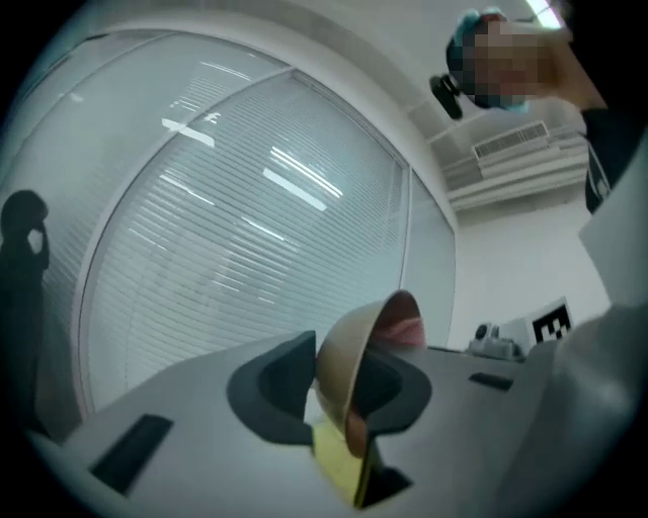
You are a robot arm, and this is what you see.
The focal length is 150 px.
depth from camera for the spot at (199,292)
Give it in centimeters. Answer in JSON.
=> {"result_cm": 30.9}
Say the depth of the spot at (437,212). Give it in centimeters. Answer in JSON.
=> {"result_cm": 118.1}
camera to the spot at (273,174) distance pls
Give it in centimeters. Answer in JSON.
=> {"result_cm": 44.3}
